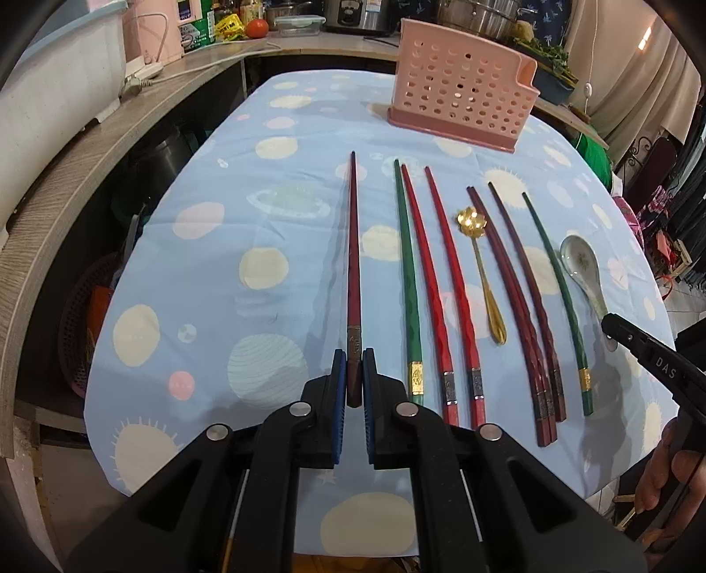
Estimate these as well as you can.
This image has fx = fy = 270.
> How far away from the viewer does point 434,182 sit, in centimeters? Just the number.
24
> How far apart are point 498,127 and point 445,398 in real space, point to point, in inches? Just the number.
13
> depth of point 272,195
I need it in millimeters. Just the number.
217
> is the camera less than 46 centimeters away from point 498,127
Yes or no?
yes
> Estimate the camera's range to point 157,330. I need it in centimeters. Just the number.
15
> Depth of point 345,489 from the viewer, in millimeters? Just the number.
117
